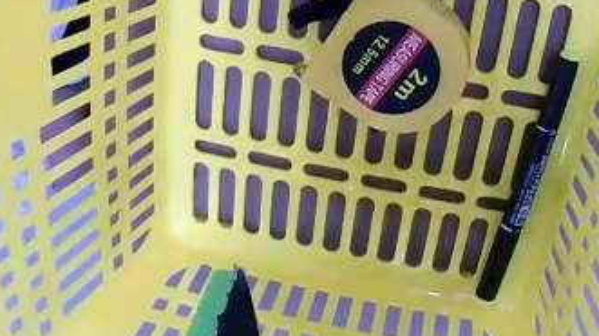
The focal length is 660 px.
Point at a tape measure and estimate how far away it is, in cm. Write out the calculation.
Location: (391, 65)
Edge pixels: (357, 116), (441, 0)
Size in pixels = √((441 - 357)² + (116 - 0)²) = 143 px
Actual size ≈ 5.8 cm
Distance = focal length × actual size / size in pixels = 660 × 5.8 / 143 = 26.8 cm
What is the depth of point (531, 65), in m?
0.28
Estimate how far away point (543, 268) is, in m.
0.30
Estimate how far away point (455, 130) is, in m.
0.29
